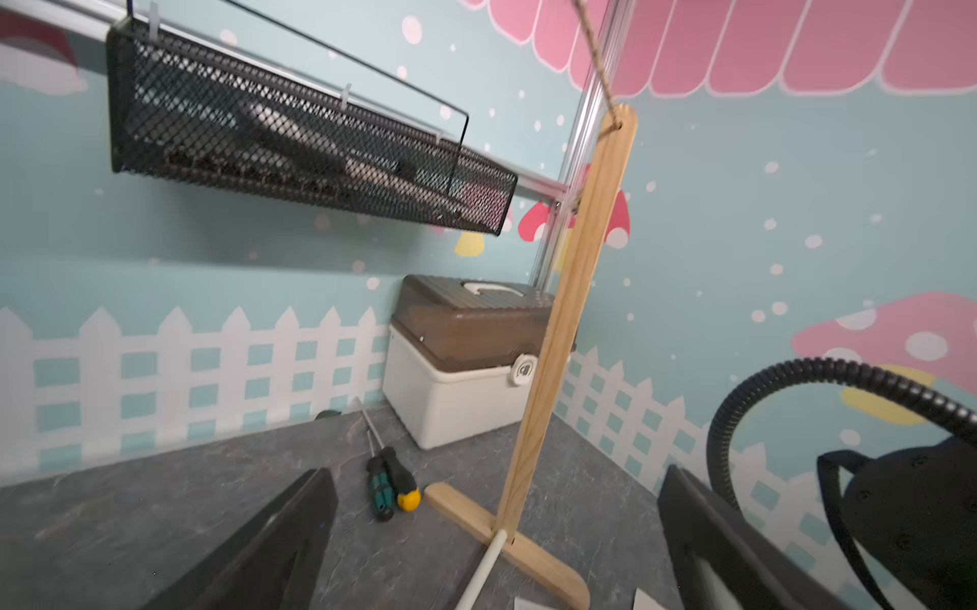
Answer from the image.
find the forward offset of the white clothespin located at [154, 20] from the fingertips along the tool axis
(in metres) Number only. 0.297
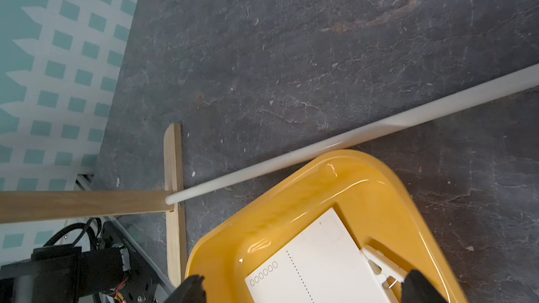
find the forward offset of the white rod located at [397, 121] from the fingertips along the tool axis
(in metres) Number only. 0.145
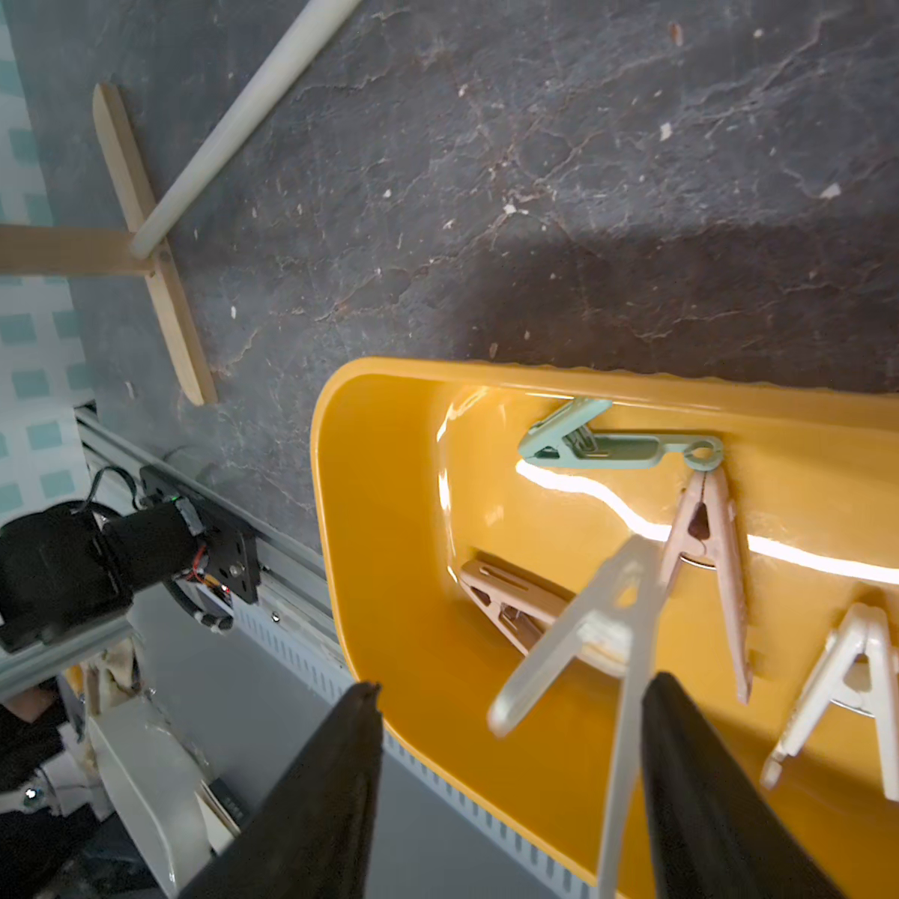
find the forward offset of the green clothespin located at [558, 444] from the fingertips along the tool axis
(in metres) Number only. 0.110
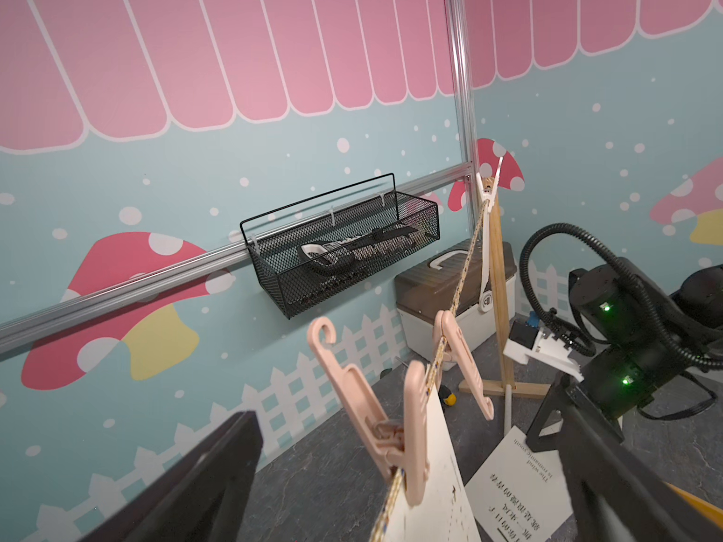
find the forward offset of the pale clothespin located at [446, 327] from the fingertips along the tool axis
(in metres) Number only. 0.086
